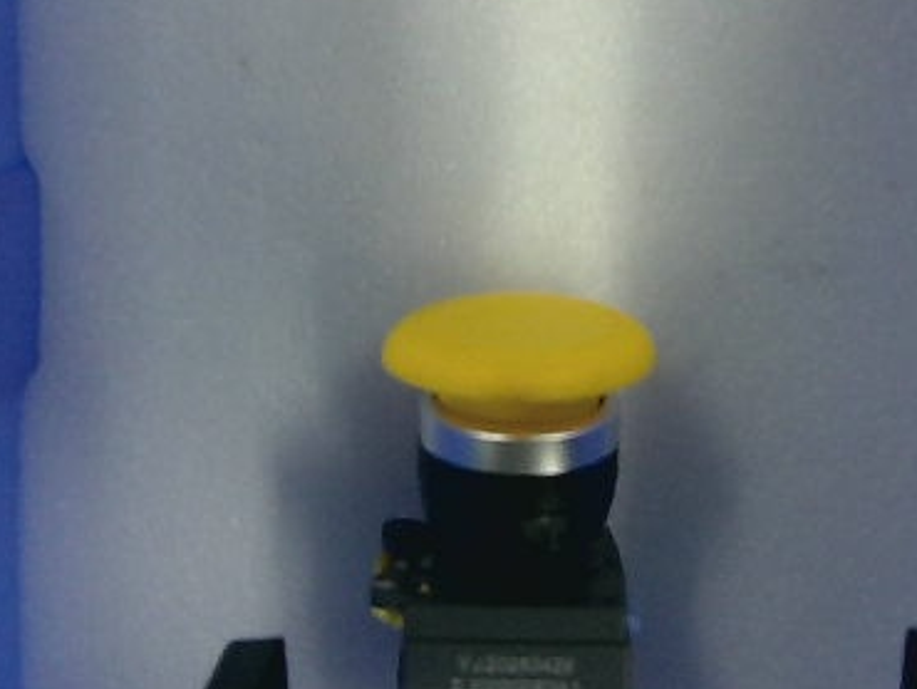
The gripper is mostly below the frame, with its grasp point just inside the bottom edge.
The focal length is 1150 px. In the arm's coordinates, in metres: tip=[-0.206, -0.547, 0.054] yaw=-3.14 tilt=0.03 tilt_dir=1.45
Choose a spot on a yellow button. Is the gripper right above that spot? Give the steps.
Yellow button: pixel (509, 360)
Spot straight below the gripper: (593, 683)
Offset right in the image ≈ -0.011 m
Offset up in the image ≈ 0.043 m
Image right, in the arm's axes = (cos(yaw), sin(yaw)) = (cos(-3.14), sin(-3.14)) = (-1.000, -0.002)
Image up, in the arm's axes = (-sin(yaw), cos(yaw)) = (0.002, -1.000)
Move = offset right × image right + offset up × image up = -0.011 × (-1.000, -0.002) + 0.043 × (0.002, -1.000) = (0.011, -0.043) m
Goal = tip + move = (-0.206, -0.547) + (0.011, -0.043) = (-0.195, -0.590) m
Length of the move = √(0.011² + (-0.043)²) = 0.044 m
Lined up (within 0.02 m)? 0.044 ≥ 0.02, so no
